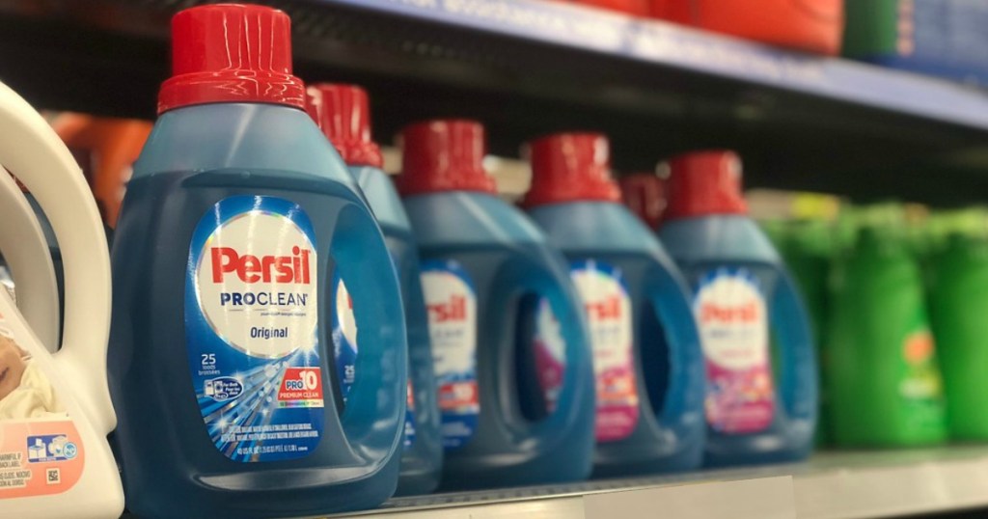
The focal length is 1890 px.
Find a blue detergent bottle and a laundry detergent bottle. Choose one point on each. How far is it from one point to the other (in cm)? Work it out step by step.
Blue detergent bottle: at (247, 296), depth ≈ 93.2 cm
Laundry detergent bottle: at (403, 249), depth ≈ 106.0 cm
Gap in the image plane ≈ 7.5 cm
Depth gap = 106.0 - 93.2 = 12.8 cm
Straight-line distance = √(gap in the image plane² + depth gap²) = √(7.5² + 12.8²) = 14.8 cm
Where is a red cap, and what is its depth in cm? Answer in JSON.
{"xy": [444, 158], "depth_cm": 113.6}
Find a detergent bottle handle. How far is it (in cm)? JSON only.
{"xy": [371, 336], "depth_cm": 99.2}
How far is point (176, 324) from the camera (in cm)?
92.5
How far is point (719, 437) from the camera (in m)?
1.26
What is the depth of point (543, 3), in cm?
115.7
